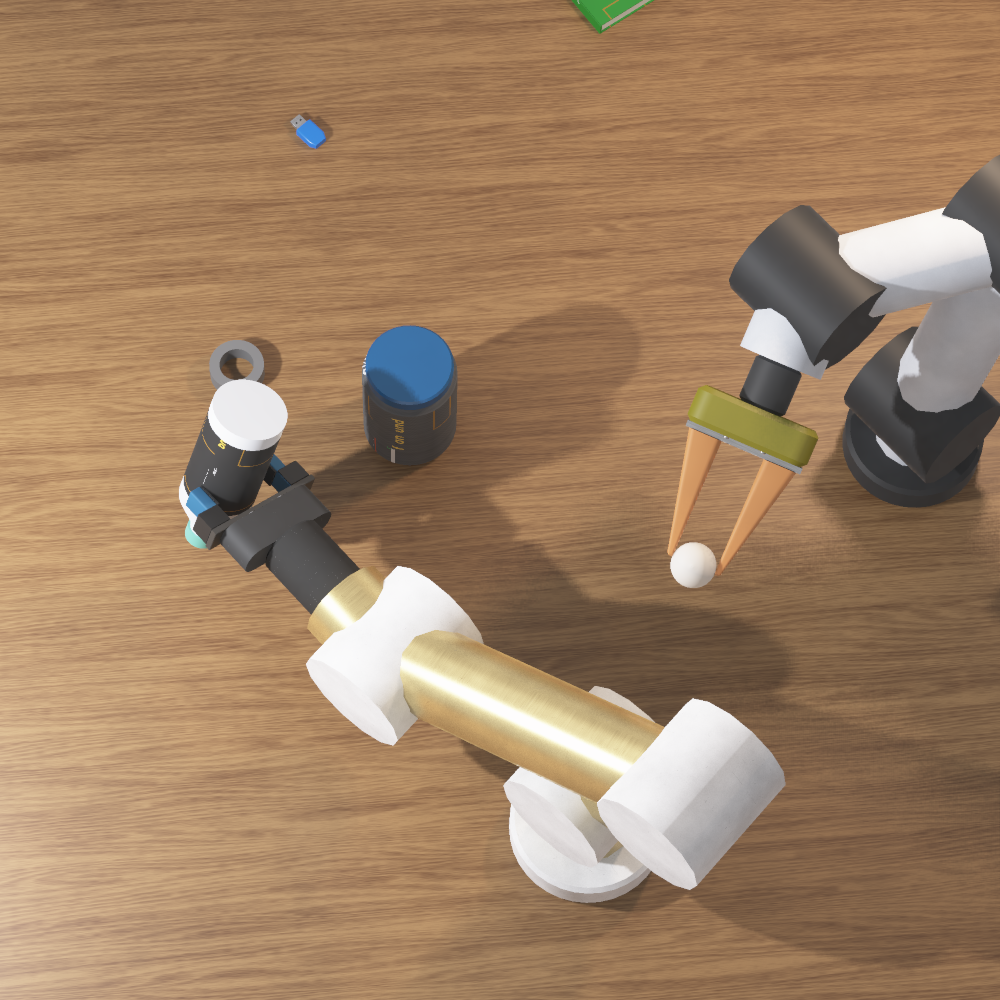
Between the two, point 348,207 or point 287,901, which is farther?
point 348,207

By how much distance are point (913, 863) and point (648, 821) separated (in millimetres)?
427

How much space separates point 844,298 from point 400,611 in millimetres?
462

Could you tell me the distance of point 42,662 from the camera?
10.877ft

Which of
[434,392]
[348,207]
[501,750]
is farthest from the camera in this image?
[348,207]

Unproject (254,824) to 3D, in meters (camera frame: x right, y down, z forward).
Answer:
(-0.218, 0.289, 3.258)

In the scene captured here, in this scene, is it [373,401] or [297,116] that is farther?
[297,116]

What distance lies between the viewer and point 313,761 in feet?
10.769

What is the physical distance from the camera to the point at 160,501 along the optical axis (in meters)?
3.381

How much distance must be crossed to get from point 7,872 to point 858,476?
33.75 inches

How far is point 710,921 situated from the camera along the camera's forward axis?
10.597 ft

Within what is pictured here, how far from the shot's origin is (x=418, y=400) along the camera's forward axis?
10.764ft

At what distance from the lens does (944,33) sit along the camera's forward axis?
359.8 cm

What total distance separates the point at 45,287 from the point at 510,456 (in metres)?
0.472

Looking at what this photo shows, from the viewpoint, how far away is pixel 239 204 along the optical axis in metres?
3.506

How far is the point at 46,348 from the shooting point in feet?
11.290

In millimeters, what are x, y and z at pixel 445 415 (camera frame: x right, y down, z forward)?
(-50, -77, 3329)
